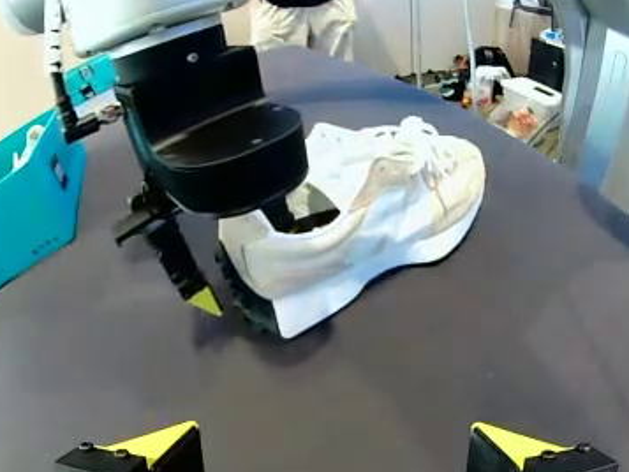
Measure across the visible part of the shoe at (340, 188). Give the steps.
Actual size: about 13.4 cm
Opposite edges: (312, 134), (385, 272)
Size in pixels = sqrt((385 - 312)^2 + (272 - 134)^2) = 156 px
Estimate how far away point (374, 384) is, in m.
0.269
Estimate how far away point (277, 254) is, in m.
0.253
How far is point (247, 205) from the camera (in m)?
0.152
